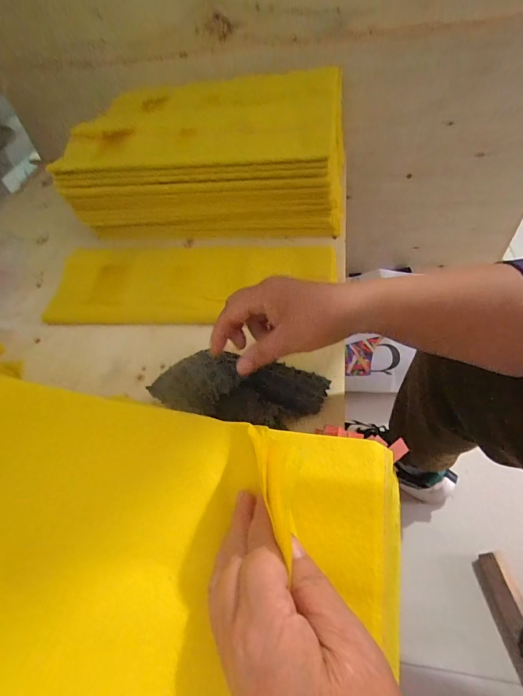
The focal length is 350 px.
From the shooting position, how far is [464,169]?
67.7 centimetres

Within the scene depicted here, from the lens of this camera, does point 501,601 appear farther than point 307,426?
Yes

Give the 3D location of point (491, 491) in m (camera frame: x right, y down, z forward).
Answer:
(0.425, 0.266, 0.652)

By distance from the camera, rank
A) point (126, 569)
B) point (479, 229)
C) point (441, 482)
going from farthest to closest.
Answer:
point (479, 229), point (441, 482), point (126, 569)

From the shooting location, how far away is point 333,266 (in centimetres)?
45.0

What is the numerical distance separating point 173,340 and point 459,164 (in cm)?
63.8

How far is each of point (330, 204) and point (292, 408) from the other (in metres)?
0.28

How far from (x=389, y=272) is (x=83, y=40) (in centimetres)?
72.7

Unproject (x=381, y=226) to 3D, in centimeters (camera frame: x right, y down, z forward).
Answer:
(27.4, -27.6, 80.2)

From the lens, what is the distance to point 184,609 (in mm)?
206

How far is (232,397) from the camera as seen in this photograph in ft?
1.05

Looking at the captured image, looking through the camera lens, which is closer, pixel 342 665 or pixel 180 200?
pixel 342 665

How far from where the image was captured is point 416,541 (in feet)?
2.07

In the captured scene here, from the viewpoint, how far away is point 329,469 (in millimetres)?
233

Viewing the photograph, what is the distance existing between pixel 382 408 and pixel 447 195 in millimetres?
462

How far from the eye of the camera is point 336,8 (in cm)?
55.3

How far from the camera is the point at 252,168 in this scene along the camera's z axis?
42.1 cm

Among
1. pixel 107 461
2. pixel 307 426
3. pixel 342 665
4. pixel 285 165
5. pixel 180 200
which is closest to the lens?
pixel 342 665

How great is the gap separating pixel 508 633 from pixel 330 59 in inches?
37.56

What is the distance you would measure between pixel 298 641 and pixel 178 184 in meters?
0.47

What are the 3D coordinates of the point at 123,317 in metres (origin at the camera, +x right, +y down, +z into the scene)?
(-0.172, -0.038, 0.439)

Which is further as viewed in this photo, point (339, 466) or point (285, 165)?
point (285, 165)

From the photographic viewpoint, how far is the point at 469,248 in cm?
82.1
